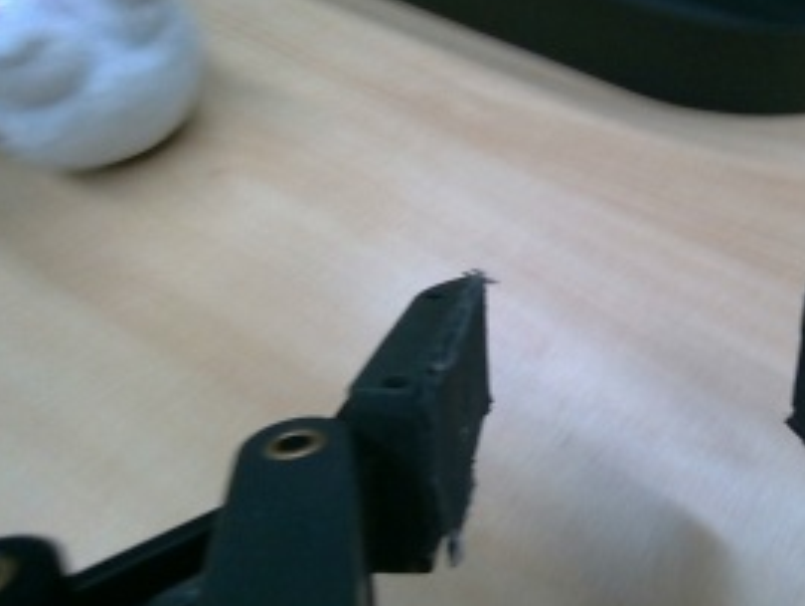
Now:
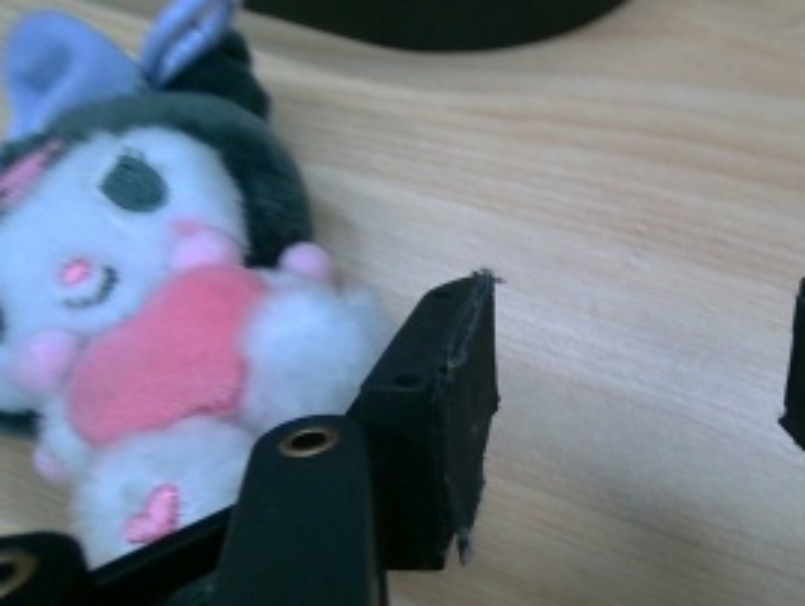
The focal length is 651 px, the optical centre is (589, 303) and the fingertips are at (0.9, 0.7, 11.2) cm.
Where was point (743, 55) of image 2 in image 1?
out of view
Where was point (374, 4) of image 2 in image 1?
[649, 54]
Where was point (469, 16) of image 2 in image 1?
[739, 79]
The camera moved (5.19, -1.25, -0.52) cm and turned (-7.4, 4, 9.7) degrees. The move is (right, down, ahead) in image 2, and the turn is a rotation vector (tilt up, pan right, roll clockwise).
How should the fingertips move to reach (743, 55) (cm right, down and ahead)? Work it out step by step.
Same point in image 1: out of view, so can't triangulate
Depth by eye ≈ 20.1 cm
Right of the camera = (x - centre x) * depth / focal length = (743 - 589) * 20.1 / 651 = 4.8 cm
Down from the camera = (y - centre y) * depth / focal length = (55 - 303) * 20.1 / 651 = -7.7 cm
Offset = (right, down, depth) - fingertips = (4.8, -7.7, 20.1) - (0.9, 0.7, 11.2) = (3.9, -8.4, 8.9) cm
Would the fingertips close on that exact spot? no
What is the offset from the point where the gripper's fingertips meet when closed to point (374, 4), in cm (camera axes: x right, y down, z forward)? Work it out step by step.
Same point in image 1: (649, 54)
Lens distortion: small
With the camera's turn undone = (649, 54) rotated by (7.4, -4, -9.7) degrees = (553, -50)
Shift in x = 553 - 374 = 179 px
Pixels from centre = 553 - 589 = -36 px
Depth = (focal length * move right - pixels from centre * move ahead) / shift = (651 * 5.19 - (-36) * (-0.52)) / 179 = (3378.69 - 18.72) / 179 = 3359.97 / 179 = 18.8 cm
Right of the camera = (x - centre x) * depth / focal length = (374 - 589) * 18.8 / 651 = -6.2 cm
Down from the camera = (y - centre y) * depth / focal length = (4 - 303) * 18.8 / 651 = -8.6 cm
Offset = (right, down, depth) - fingertips = (-6.2, -8.6, 18.8) - (0.9, 0.7, 11.2) = (-7.1, -9.3, 7.6) cm
Would the fingertips close on that exact spot? no
